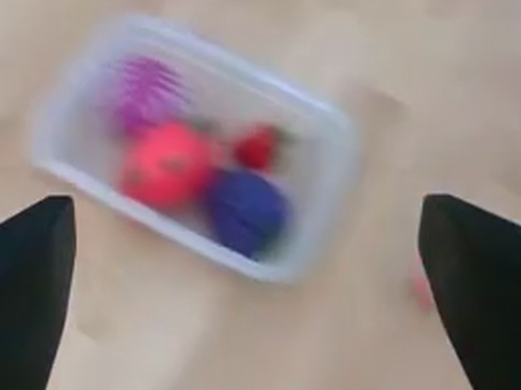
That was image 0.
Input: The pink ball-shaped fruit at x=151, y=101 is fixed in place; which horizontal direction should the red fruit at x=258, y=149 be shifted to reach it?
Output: left
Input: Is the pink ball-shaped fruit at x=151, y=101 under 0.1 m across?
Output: Yep.
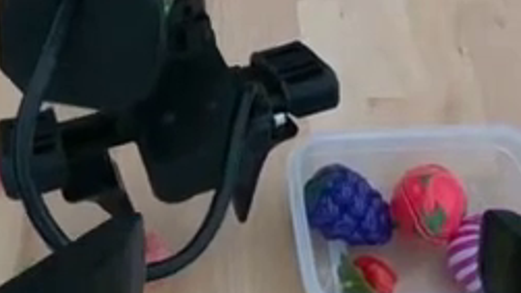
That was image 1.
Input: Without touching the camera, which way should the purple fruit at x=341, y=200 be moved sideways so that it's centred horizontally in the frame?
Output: left
